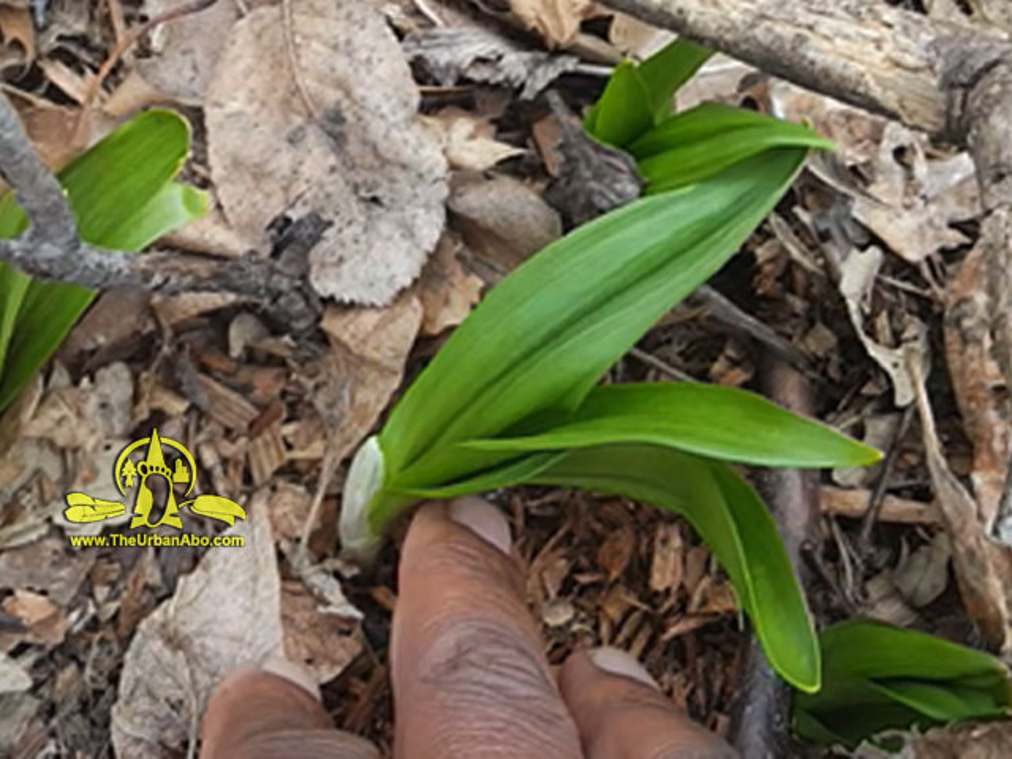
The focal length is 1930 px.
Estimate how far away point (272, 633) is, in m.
0.27
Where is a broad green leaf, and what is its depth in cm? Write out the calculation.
Location: (570, 318)
Edge pixels: (386, 464), (800, 151)
Apparent size = sqrt((800 - 386)^2 + (464 - 151)^2) = 519 px
Real size ≈ 6.7 cm
Distance from the camera = focal length * real size / apparent size = 1930 * 6.7 / 519 = 24.9 cm
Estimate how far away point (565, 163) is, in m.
0.28
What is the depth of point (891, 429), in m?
0.29
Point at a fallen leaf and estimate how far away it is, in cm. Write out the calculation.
Location: (484, 59)
Edge pixels: (404, 45), (573, 70)
Apparent size = sqrt((573 - 404)^2 + (70 - 45)^2) = 171 px
Real size ≈ 2.6 cm
Distance from the camera = focal length * real size / apparent size = 1930 * 2.6 / 171 = 29.3 cm
